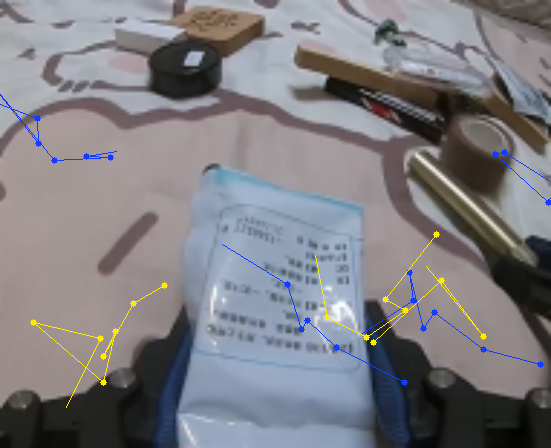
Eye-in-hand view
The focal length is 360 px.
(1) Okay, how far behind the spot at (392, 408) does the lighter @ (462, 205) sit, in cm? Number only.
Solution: 8
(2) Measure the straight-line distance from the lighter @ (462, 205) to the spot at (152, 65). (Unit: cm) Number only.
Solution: 19
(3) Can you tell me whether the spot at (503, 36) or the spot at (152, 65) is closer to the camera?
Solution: spot at (152, 65)
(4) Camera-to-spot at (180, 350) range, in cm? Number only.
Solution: 9
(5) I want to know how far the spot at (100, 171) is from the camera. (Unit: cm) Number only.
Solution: 16
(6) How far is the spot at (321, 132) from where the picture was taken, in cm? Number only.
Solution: 19
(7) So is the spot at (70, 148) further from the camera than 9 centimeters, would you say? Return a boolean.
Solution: true
